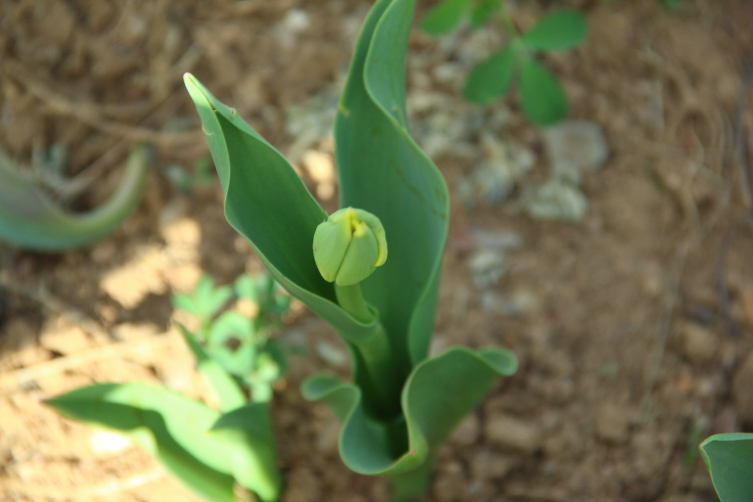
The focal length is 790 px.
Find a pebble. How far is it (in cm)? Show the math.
Location: (575, 149)
Endpoints: (546, 155), (606, 142)
Size in the image = √((606 - 546)² + (155 - 142)²) = 61 px
Real size ≈ 3.4 cm
Distance = focal length × real size / size in the image = 790 × 3.4 / 61 = 44.0 cm
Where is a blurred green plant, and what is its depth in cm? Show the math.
Location: (240, 329)
Endpoints: (209, 276), (270, 398)
Size in the image = √((270 - 209)² + (398 - 276)²) = 136 px
Real size ≈ 5.9 cm
Distance = focal length × real size / size in the image = 790 × 5.9 / 136 = 34.3 cm
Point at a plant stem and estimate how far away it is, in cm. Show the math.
Location: (373, 357)
Endpoints: (352, 285), (391, 417)
Size in the image = √((391 - 352)² + (417 - 285)²) = 138 px
Real size ≈ 5.2 cm
Distance = focal length × real size / size in the image = 790 × 5.2 / 138 = 29.8 cm
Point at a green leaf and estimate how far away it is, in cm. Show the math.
Location: (269, 209)
Endpoints: (191, 75), (351, 342)
Size in the image = √((351 - 191)² + (342 - 75)²) = 311 px
Real size ≈ 10.3 cm
Distance = focal length × real size / size in the image = 790 × 10.3 / 311 = 26.2 cm
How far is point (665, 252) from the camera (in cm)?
41.6
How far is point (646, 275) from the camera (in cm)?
40.6
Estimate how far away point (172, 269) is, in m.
0.419
